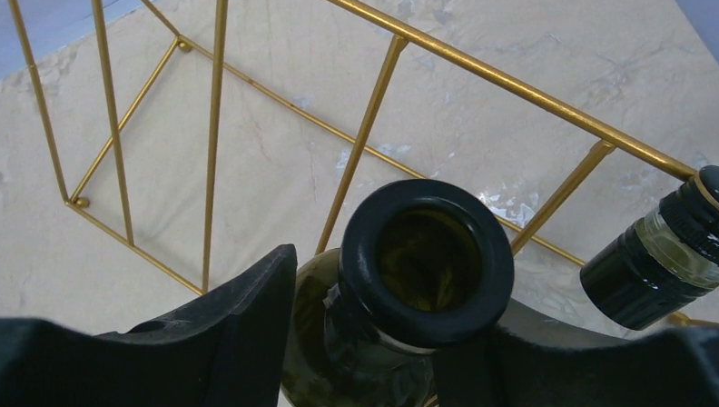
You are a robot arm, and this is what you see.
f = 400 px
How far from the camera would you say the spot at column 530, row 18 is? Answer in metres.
Somewhere near 0.358 m.
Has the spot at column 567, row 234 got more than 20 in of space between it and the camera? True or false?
false
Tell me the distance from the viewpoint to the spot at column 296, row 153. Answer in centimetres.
Depth: 36.7 cm.
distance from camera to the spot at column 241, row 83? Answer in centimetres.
Estimated at 38.4 cm.
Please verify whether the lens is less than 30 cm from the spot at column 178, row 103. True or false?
false
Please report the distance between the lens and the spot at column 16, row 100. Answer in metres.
It's about 0.413 m away.
